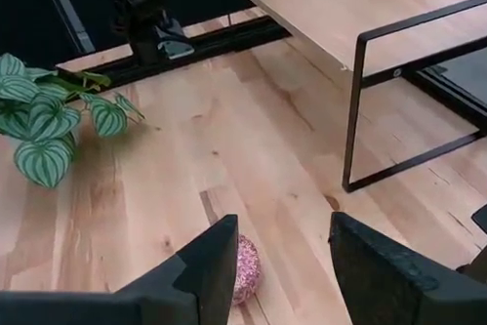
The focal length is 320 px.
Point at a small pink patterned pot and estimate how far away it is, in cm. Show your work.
Position in the image: (246, 269)
Edges: (245, 301), (250, 240)
Span in pixels = √((250 - 245)² + (301 - 240)²) = 61 px
True span ≈ 5.2 cm
Distance = focal length × true span / span in pixels = 320 × 5.2 / 61 = 27.3 cm
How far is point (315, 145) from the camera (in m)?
0.421
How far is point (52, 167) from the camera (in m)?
0.376
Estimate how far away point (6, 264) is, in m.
0.356
